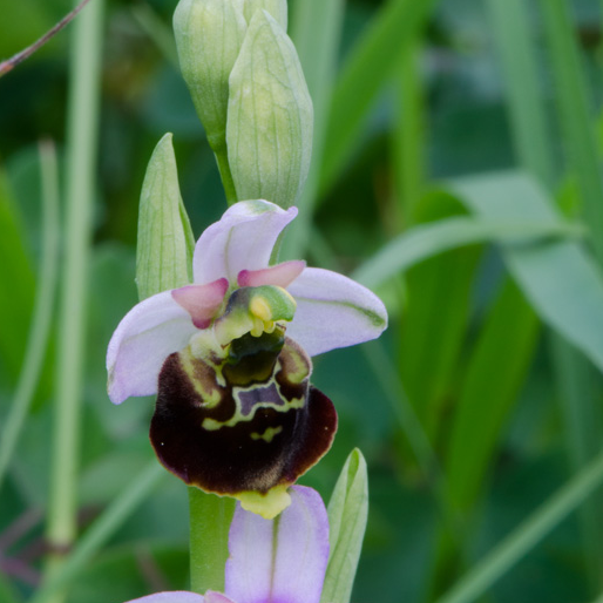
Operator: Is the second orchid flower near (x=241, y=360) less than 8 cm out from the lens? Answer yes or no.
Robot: No.
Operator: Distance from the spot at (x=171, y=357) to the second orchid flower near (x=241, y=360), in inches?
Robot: 0.2
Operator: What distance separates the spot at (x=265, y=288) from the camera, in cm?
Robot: 12.6
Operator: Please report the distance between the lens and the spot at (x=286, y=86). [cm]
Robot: 12.8
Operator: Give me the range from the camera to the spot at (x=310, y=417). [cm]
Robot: 12.6
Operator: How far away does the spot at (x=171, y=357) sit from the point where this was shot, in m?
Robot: 0.128
